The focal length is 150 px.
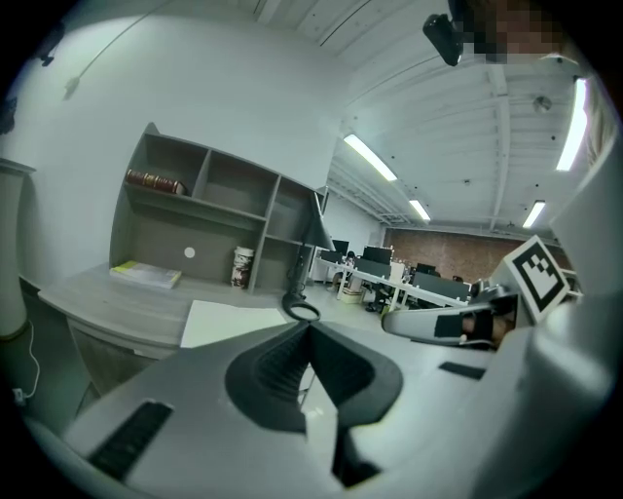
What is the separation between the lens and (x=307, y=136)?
78.2 centimetres

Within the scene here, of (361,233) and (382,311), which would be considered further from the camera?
(361,233)

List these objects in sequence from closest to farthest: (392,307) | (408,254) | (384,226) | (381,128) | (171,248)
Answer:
1. (171,248)
2. (381,128)
3. (392,307)
4. (408,254)
5. (384,226)

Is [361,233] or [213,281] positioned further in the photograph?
[361,233]

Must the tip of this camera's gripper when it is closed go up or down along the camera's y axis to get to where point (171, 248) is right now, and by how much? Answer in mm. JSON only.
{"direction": "up", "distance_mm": 63}

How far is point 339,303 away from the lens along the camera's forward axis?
9.484ft

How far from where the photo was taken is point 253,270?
0.62 m

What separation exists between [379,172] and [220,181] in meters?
3.15

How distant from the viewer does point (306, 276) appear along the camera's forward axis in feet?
2.42

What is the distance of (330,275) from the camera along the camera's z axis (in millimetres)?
4404

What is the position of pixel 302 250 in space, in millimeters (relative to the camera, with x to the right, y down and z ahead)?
(-31, 4, 643)

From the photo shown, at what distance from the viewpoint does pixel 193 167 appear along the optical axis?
1.633 feet

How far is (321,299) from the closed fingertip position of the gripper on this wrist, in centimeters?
299.4

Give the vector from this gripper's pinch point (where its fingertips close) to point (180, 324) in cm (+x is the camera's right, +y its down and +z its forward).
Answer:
(-32.8, 13.1, 16.4)

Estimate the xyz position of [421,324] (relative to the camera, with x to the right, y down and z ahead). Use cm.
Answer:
(9.6, 6.4, 10.1)

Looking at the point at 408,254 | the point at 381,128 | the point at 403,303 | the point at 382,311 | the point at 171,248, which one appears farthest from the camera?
the point at 408,254

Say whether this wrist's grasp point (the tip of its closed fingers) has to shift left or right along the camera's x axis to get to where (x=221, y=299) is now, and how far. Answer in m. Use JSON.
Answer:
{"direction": "left", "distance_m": 0.329}

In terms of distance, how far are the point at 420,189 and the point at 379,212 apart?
70.39 inches

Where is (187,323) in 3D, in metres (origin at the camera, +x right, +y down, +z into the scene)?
(-0.305, 0.183, 0.284)

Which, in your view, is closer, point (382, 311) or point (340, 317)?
point (340, 317)

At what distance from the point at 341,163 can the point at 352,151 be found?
1.529 ft

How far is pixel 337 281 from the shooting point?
148.90 inches

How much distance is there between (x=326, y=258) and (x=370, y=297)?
1.58 meters

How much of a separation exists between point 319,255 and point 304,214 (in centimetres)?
327.2

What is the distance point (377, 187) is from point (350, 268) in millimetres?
2157

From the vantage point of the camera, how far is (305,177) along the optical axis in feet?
2.67

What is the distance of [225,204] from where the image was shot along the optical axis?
61.3 cm
